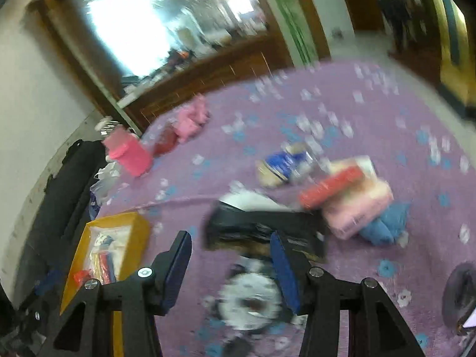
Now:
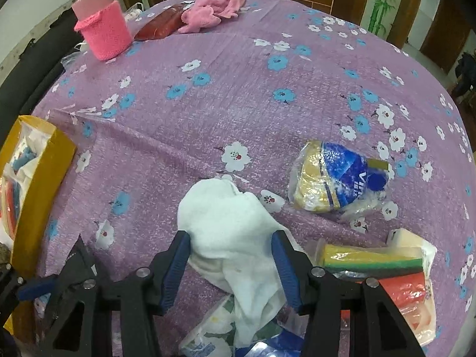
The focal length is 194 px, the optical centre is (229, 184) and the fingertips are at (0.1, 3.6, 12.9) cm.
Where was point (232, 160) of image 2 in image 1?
[235, 187]
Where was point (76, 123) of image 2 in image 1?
[142, 212]
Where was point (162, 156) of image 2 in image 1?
[205, 201]
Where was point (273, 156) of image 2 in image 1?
[252, 177]
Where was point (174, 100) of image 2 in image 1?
[199, 178]
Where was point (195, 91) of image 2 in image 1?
[207, 170]
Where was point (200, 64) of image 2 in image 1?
[203, 157]
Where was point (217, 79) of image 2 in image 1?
[215, 159]
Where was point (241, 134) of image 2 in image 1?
[235, 176]
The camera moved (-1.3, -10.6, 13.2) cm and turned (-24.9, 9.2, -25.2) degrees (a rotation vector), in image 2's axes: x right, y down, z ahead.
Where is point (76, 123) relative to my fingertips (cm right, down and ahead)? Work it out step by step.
In image 1: (142, 212)
Lens distortion: too large to triangulate
Depth ≈ 18.3 cm
Right of the camera ≈ -20.0 cm
Down from the camera ≈ -7.9 cm
Offset = (right, down, depth) − fingertips = (-20.0, -7.9, 18.3) − (0.1, 3.6, 12.9) = (-20.1, -11.5, 5.4) cm
Is that point where the fingertips would close? no
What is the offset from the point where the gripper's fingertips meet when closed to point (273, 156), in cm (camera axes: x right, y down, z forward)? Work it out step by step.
In image 1: (252, 177)
Lens distortion: small
With the camera's turn undone = (252, 177) rotated by (24.9, -9.2, 25.2) degrees = (243, 94)
Parallax in y = 94 − 156 = -62 px
Pixels from centre = 94 − 184 = -90 px
Depth = (focal length × move down − pixels from centre × move ahead) / parallax = (194 × (-10.6) − (-90) × 13.2) / (-62) = (-2056.4 − (-1188)) / (-62) = -868.4 / (-62) = 14.0 cm
Right of the camera = (x − centre x) × depth / focal length = (273 − 229) × 14.0 / 194 = 3.2 cm
Down from the camera = (y − centre y) × depth / focal length = (156 − 184) × 14.0 / 194 = -2.0 cm
Offset = (right, down, depth) − fingertips = (3.2, -2.0, 14.0) − (0.1, 3.6, 12.9) = (3.1, -5.6, 1.1) cm
Is that point where the fingertips would close? no
